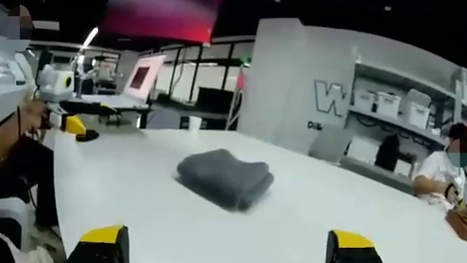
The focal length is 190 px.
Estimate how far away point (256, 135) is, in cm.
320.6
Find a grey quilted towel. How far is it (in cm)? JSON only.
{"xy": [231, 183], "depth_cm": 39.1}
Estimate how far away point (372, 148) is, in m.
1.89
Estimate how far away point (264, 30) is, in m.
2.99
